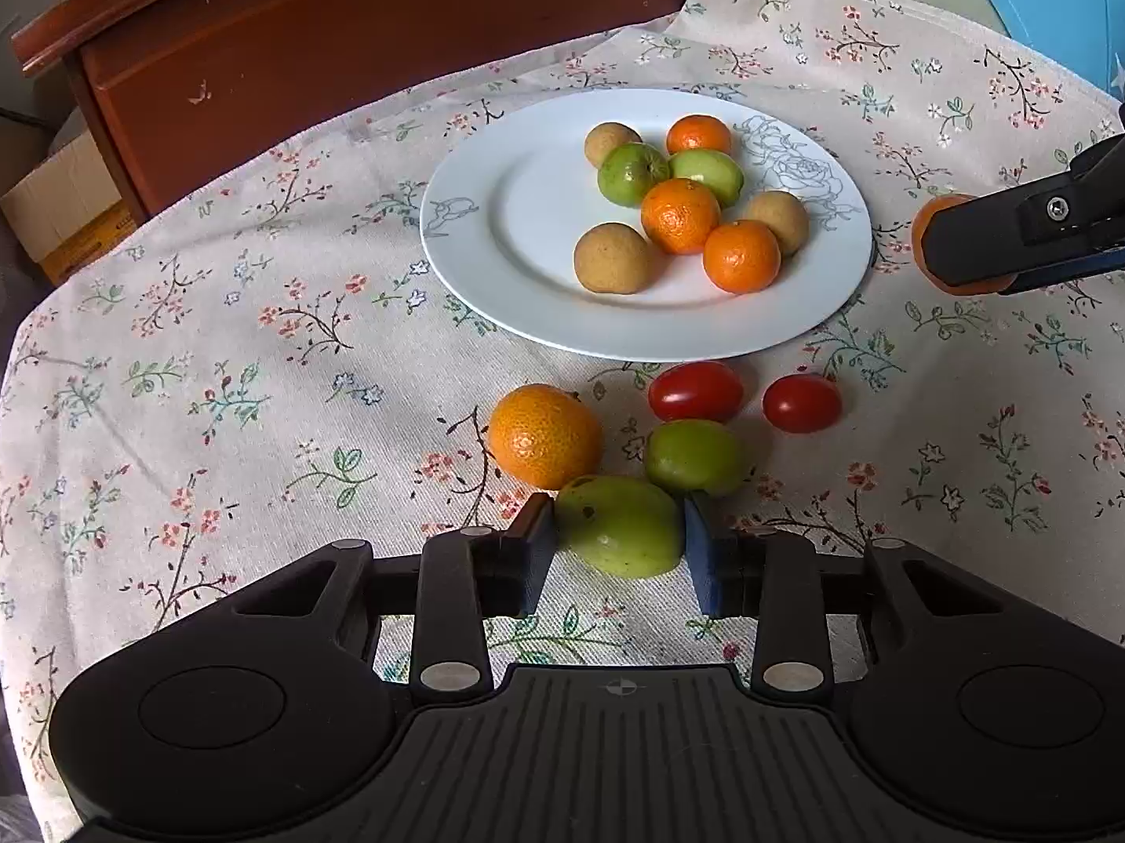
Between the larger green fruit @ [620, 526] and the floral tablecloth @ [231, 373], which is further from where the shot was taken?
the floral tablecloth
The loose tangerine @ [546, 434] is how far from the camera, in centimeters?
about 16.1 centimeters
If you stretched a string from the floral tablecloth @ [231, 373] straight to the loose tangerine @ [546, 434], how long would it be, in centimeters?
about 15.0 centimeters
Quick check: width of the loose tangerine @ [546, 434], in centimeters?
about 3.4 centimeters
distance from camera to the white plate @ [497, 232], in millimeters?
about 245 millimeters
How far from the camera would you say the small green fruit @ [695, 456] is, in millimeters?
about 161 millimeters
